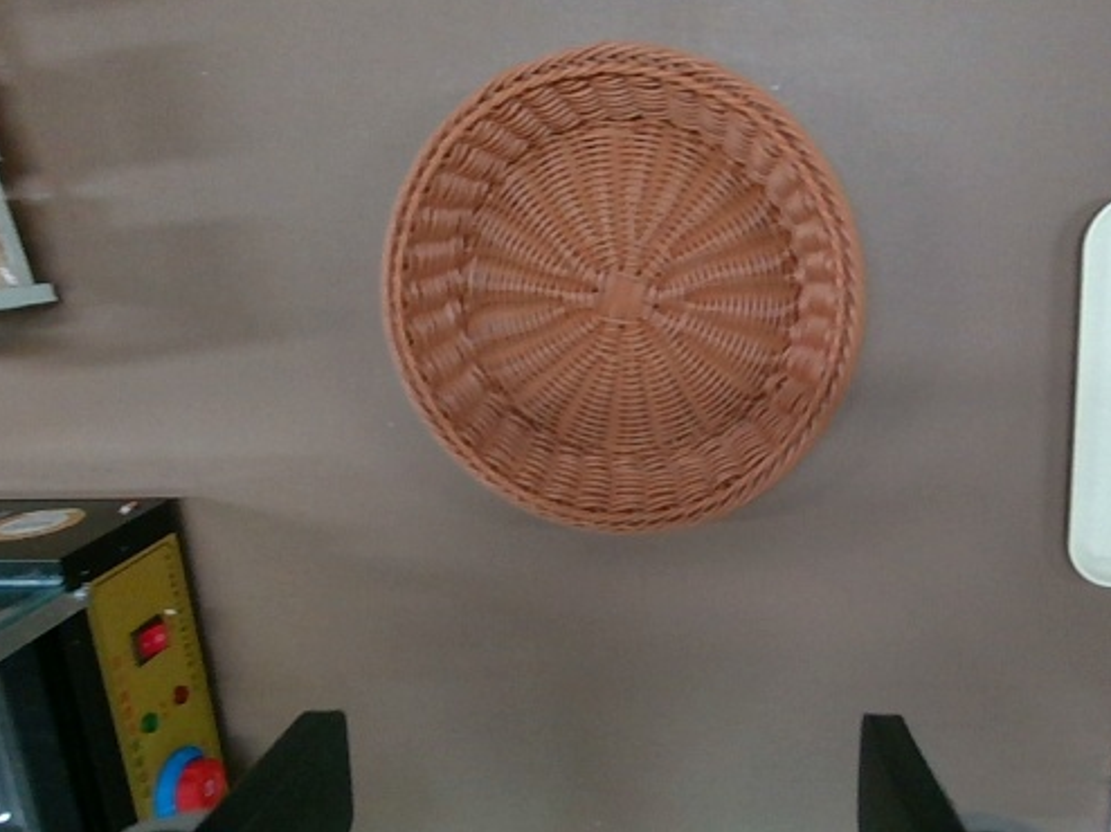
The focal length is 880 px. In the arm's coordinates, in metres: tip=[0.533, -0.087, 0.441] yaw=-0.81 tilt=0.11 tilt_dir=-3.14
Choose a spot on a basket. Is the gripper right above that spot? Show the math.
Basket: at (628, 279)
Going straight down, the gripper lands at: (703, 368)
Gap right in the picture: about -0.048 m
Gap up in the picture: about 0.058 m
Picture right, in the arm's axes = (cos(yaw), sin(yaw)) = (cos(-0.81), sin(-0.81)) = (0.689, -0.724)
Picture up, in the arm's axes = (-sin(yaw), cos(yaw)) = (0.724, 0.689)
Move = gap right * picture right + gap up * picture up = -0.048 * (0.689, -0.724) + 0.058 * (0.724, 0.689) = (0.009, 0.075) m
Goal = tip + move = (0.533, -0.087) + (0.009, 0.075) = (0.542, -0.012) m
Distance to move = sqrt(0.009^2 + 0.075^2) = 0.076 m
Lined up (within 0.02 m)? 0.076 >= 0.02, so no
